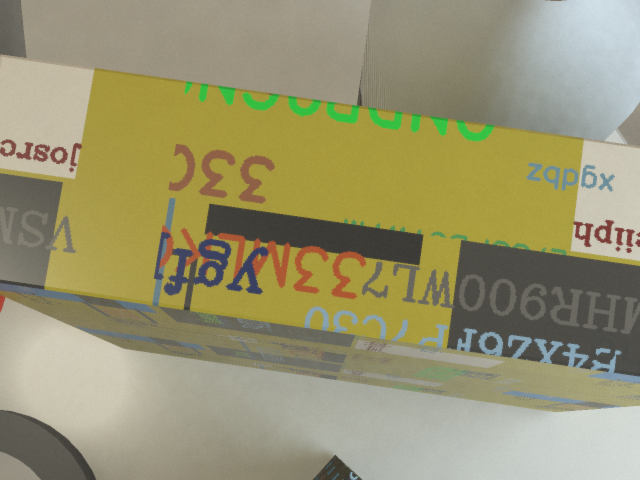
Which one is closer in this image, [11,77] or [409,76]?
[11,77]

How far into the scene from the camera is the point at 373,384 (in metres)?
0.597

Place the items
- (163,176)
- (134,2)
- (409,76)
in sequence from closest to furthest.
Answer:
1. (163,176)
2. (409,76)
3. (134,2)

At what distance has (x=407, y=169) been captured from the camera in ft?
1.082

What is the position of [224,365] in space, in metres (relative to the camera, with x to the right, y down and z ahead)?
(-0.044, 0.058, 0.610)

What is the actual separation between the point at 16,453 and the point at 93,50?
19.4cm

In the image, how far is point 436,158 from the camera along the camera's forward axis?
13.00 inches

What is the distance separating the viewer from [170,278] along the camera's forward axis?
1.068 ft

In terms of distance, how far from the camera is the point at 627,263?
1.072 ft

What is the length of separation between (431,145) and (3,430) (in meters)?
0.321

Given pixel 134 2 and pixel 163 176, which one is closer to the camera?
pixel 163 176

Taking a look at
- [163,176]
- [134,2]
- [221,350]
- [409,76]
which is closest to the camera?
[163,176]

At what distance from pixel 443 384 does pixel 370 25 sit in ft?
0.544

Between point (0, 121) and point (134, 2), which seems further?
point (134, 2)

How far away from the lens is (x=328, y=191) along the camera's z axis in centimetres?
32.9

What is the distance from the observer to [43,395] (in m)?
0.608

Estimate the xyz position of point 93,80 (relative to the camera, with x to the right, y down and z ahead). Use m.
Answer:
(-0.057, -0.040, 0.333)

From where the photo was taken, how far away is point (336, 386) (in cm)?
60.9

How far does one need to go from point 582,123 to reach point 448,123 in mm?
63

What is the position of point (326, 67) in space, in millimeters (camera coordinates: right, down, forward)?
(3, -83, 631)

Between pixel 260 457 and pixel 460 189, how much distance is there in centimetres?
30.4

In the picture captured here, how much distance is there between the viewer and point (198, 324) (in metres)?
0.370

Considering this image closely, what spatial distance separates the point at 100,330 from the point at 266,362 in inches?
3.30
